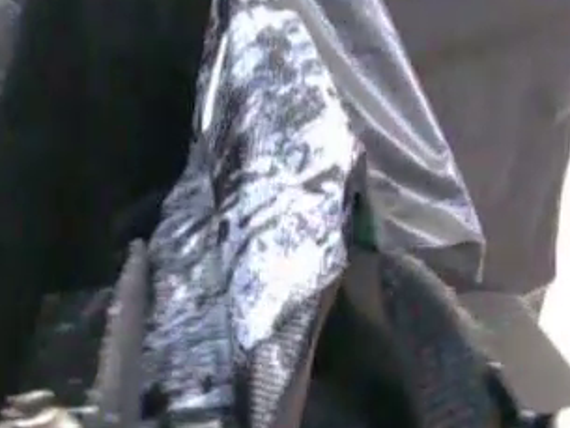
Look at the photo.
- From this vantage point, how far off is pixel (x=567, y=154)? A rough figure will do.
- 10 inches.
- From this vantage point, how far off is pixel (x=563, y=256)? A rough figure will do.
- 12 inches.
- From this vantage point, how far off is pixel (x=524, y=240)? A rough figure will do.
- 11 inches.
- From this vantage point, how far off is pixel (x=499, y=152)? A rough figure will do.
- 10 inches.
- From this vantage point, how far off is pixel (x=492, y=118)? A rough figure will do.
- 9 inches.
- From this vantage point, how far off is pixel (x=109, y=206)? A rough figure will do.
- 8 inches.
